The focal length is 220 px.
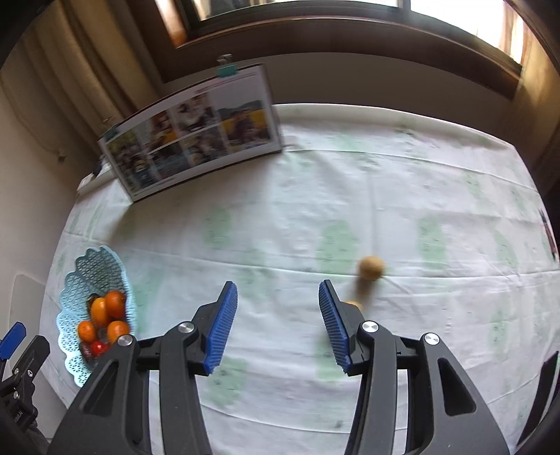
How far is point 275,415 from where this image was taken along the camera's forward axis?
16.0 centimetres

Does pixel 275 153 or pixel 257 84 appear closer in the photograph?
pixel 257 84

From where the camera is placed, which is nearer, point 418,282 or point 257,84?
point 418,282

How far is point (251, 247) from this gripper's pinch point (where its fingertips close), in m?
0.131

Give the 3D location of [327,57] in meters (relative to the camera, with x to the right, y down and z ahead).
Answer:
(0.140, -0.492, 0.451)

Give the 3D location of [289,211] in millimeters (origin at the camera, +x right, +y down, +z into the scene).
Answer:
(15, -25, 270)

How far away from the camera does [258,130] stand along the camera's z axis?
0.981ft

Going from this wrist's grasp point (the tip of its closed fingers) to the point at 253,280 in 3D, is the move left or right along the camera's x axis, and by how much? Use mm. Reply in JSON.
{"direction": "left", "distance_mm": 29}

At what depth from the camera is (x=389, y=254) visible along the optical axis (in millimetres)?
221

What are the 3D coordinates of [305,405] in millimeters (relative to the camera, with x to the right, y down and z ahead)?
(27, 174, 162)

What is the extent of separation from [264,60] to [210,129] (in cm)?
41.8

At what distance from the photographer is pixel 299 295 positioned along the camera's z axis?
0.720 ft

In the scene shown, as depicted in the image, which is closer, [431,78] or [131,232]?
[131,232]

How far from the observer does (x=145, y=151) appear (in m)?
0.283

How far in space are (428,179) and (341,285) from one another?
21.1cm

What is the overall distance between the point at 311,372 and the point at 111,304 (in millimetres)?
258

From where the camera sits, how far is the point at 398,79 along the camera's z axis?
440 mm

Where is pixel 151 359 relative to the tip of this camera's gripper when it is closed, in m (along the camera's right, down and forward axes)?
(-0.049, 0.012, -0.069)

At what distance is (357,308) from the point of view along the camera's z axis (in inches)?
3.57

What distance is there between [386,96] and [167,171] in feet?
2.068

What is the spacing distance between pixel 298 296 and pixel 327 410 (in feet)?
0.427

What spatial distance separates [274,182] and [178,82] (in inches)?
25.12

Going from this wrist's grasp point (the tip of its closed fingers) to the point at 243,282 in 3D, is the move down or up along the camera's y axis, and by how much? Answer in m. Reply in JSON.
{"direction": "down", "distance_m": 0.021}

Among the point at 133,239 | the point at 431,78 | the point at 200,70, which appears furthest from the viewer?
the point at 200,70

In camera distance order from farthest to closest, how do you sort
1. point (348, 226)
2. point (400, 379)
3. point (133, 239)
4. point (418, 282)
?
point (133, 239) > point (348, 226) > point (418, 282) > point (400, 379)

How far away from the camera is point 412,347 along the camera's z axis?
0.216 ft

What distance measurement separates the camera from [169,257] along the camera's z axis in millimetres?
269
